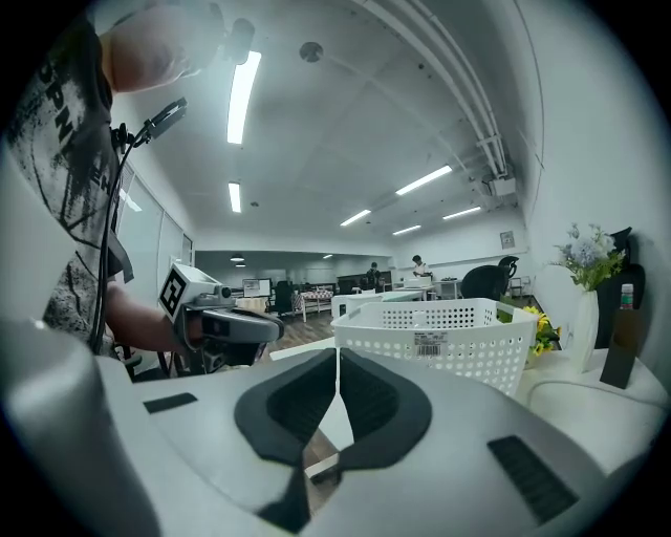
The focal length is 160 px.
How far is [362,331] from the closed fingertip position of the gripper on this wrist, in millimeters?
158

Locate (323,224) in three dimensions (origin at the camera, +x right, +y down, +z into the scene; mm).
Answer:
(-528, -1648, 5637)

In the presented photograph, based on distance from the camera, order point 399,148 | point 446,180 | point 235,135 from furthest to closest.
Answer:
1. point 446,180
2. point 399,148
3. point 235,135

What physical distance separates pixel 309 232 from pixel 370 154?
320.4 centimetres

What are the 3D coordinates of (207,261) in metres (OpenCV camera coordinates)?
(-4.521, -0.298, 4.584)

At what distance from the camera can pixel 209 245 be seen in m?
3.82

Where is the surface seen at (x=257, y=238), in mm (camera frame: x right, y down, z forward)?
(-2482, -977, 4545)

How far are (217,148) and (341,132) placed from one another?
236.5 centimetres

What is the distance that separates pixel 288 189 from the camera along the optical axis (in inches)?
156.60

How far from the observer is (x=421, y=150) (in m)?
2.65

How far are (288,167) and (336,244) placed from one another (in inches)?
127.42

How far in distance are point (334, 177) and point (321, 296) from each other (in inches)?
126.28

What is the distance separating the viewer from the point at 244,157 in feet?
8.58

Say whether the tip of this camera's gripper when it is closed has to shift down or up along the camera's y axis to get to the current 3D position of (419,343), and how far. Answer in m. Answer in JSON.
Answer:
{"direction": "down", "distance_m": 0.056}

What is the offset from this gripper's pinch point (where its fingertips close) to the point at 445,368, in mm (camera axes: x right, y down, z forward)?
(171, 98, 87)

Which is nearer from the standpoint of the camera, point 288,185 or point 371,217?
point 288,185

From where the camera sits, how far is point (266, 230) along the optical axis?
15.381 feet

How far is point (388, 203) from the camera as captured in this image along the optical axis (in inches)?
189.64

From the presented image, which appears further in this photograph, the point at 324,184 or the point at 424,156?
the point at 324,184

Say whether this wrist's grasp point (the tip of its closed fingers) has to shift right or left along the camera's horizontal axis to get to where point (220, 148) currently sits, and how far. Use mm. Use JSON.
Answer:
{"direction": "left", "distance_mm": 2230}

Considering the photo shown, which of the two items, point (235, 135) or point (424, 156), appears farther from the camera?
point (424, 156)

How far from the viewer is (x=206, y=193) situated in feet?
10.47

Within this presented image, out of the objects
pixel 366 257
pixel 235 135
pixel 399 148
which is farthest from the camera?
pixel 366 257

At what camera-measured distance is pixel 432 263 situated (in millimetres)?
5541

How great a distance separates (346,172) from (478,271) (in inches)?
150.31

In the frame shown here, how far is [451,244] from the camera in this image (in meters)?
4.96

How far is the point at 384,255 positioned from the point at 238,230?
18.225 feet
